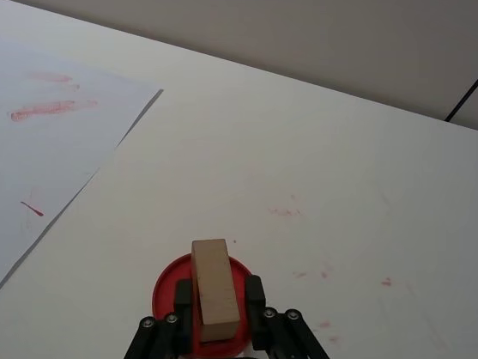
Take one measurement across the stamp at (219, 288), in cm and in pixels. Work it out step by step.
True size ≈ 1.7 cm
Endpoints: (197, 291), (233, 287)
Size in the image = sqrt((233 - 197)^2 + (291 - 287)^2) = 36 px
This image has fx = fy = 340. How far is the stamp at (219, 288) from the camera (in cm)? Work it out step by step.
Distance from the camera = focal length * true size / size in the image = 340 * 1.7 / 36 = 16.1 cm
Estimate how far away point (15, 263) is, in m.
0.206
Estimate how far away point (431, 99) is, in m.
0.342
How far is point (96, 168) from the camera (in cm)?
26.2
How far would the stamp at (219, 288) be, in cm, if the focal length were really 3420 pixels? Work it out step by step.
Distance from the camera = focal length * true size / size in the image = 3420 * 1.7 / 36 = 161.5 cm
